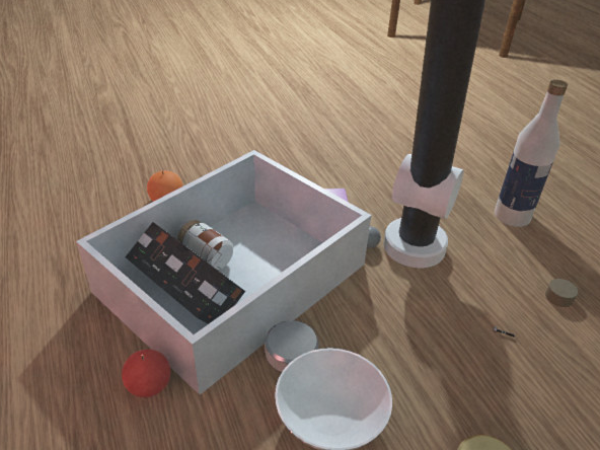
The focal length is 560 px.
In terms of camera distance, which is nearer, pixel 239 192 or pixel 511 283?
pixel 511 283

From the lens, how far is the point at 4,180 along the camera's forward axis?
4.070ft

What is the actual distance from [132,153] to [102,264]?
1.734ft

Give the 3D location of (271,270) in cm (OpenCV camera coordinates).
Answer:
(-5.4, 8.4, 104.5)

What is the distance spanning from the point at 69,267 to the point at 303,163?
571mm

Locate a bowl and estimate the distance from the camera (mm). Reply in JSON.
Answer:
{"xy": [333, 399], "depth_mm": 835}

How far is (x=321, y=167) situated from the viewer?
1320 millimetres

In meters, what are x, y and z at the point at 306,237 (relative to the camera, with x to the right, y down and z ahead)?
(0.013, 0.025, 1.120)

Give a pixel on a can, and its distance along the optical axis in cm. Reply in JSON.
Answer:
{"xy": [289, 343], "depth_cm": 87.5}

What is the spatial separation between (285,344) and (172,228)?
0.34 m

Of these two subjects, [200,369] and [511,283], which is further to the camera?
[511,283]

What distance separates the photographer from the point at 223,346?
2.705 feet

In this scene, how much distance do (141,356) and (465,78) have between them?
2.022 feet

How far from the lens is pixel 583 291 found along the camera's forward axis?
40.68 inches

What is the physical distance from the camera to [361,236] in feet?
3.29

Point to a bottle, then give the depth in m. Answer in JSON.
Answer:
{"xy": [531, 161], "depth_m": 1.076}

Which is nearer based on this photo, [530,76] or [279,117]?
[279,117]

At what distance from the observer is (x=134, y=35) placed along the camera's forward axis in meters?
1.90

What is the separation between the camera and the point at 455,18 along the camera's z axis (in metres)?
0.74

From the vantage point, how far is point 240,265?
1.05 metres

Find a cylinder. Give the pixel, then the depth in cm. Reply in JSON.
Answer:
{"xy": [561, 293], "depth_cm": 99.3}
